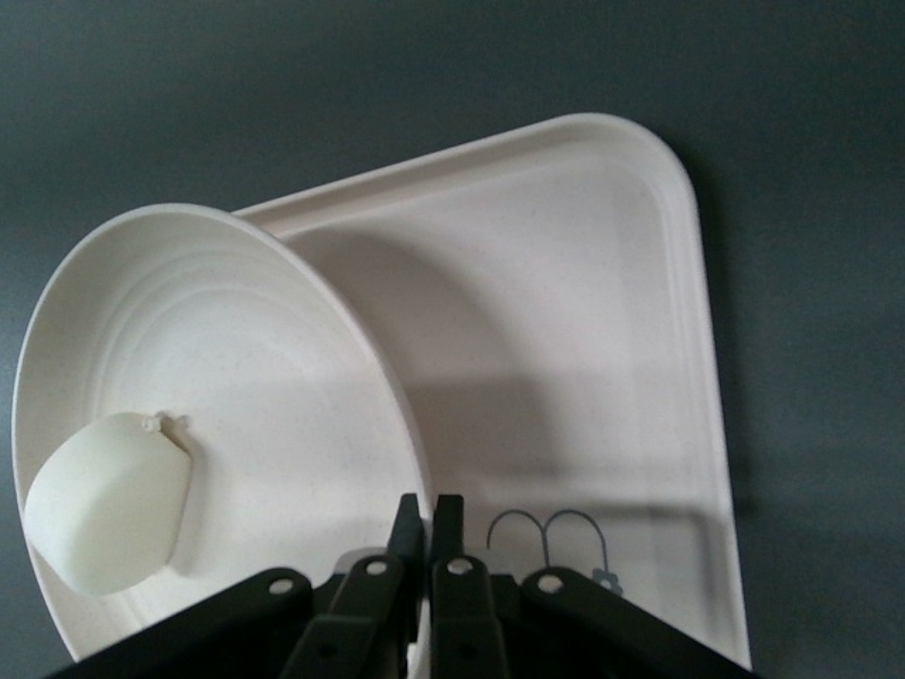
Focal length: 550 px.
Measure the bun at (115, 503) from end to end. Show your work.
Physical size ≈ 6.4 cm
Edges: (63, 442), (165, 563)
Size in pixels = √((165 − 63)² + (563 − 442)²) = 158 px
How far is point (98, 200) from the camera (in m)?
0.27
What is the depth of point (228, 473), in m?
0.22
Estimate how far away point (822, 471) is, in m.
0.15
